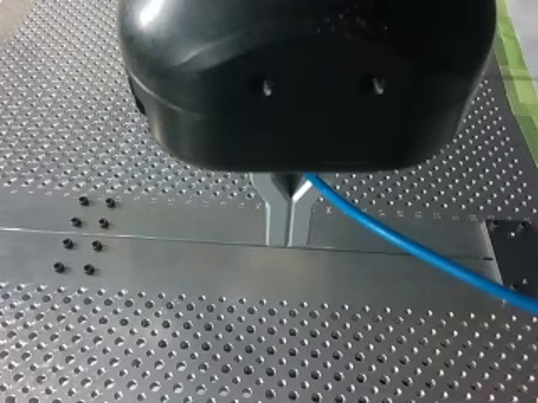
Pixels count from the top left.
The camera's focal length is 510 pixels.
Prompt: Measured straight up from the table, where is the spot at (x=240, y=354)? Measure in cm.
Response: Its height is 0.0 cm.

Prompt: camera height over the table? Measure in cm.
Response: The camera is at 43.7 cm.

